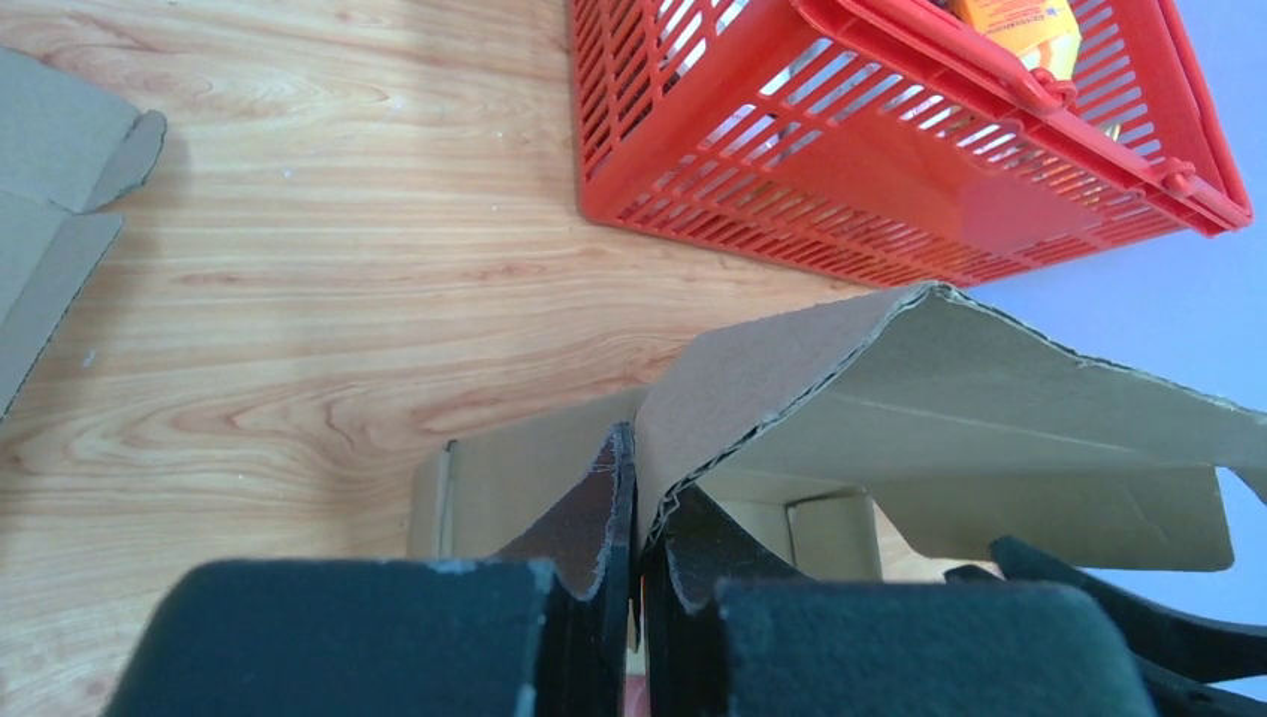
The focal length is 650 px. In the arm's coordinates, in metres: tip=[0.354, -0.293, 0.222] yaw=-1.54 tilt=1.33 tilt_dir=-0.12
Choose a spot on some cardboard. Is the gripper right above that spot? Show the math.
Cardboard: at (81, 145)
Spot straight below the gripper: (426, 532)
Offset right in the image ≈ -0.167 m
Offset up in the image ≈ 0.152 m
Image right, in the arm's axes = (cos(yaw), sin(yaw)) = (cos(-1.54), sin(-1.54)) = (0.031, -1.000)
Image up, in the arm's axes = (-sin(yaw), cos(yaw)) = (1.000, 0.031)
Move = offset right × image right + offset up × image up = -0.167 × (0.031, -1.000) + 0.152 × (1.000, 0.031) = (0.147, 0.172) m
Goal = tip + move = (0.354, -0.293) + (0.147, 0.172) = (0.501, -0.121) m
Distance to move = √(0.147² + 0.172²) = 0.226 m
Lined up (within 0.02 m)? 0.226 ≥ 0.02, so no
